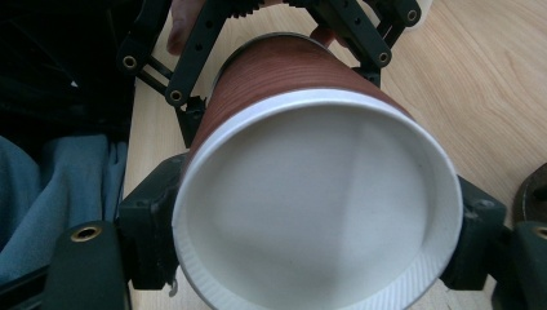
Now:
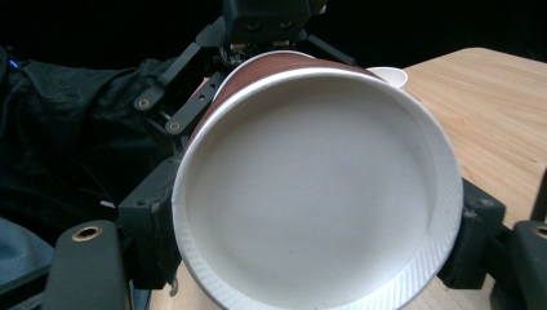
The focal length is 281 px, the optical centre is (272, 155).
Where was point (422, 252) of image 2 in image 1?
moved
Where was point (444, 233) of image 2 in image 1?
moved
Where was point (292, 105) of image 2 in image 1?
moved
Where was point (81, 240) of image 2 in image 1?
on the gripper
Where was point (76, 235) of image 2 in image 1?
on the gripper
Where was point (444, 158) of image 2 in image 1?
moved
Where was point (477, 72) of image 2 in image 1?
out of view
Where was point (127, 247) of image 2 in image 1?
on the gripper
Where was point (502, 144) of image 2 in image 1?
out of view
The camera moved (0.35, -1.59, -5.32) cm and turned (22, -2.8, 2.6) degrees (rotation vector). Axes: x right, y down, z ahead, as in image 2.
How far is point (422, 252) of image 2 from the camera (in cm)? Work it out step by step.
Same point in image 1: it moved, so can't triangulate
Depth by eye ≈ 7.3 cm
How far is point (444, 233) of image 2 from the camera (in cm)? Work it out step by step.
Same point in image 1: it moved, so can't triangulate
Depth by eye ≈ 7.0 cm
